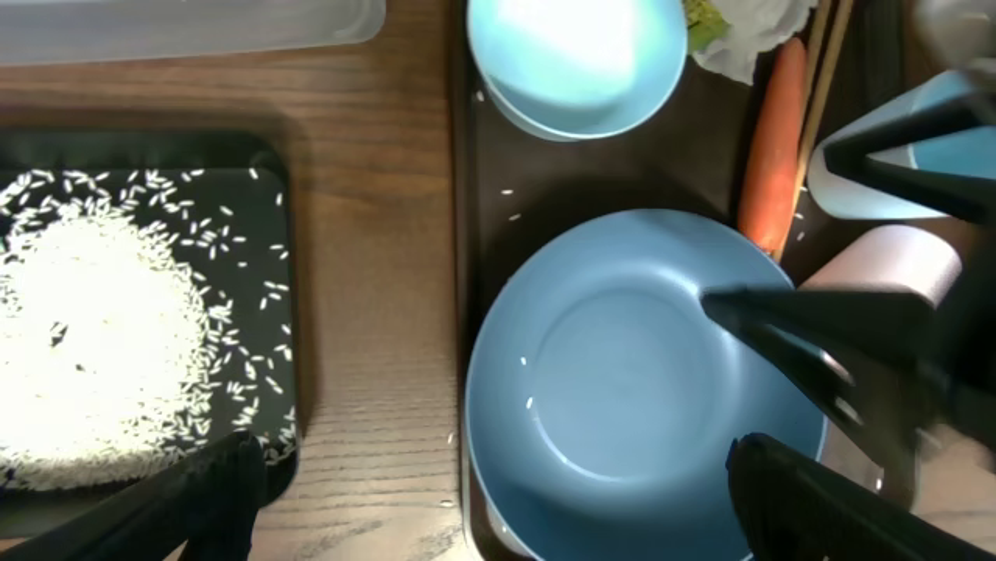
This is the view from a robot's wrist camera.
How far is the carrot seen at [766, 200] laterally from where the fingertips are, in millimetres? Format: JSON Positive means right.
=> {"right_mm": 158}
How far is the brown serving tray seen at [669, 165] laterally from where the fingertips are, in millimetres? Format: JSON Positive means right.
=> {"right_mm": 105}
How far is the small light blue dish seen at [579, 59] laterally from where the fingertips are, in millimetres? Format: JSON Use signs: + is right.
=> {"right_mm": 47}
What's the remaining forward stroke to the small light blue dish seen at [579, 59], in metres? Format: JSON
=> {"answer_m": 0.261}
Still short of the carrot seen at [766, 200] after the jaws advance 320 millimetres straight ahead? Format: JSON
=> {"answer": false}
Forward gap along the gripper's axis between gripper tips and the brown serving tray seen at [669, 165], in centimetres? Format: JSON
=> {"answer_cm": 24.6}
